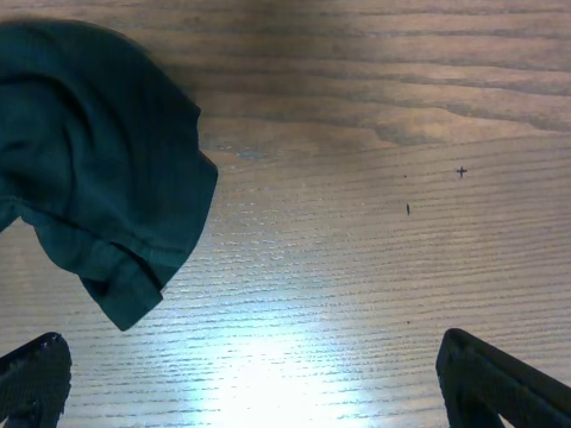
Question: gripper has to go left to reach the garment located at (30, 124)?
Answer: Yes

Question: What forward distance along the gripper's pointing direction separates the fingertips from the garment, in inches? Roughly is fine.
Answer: 4 inches

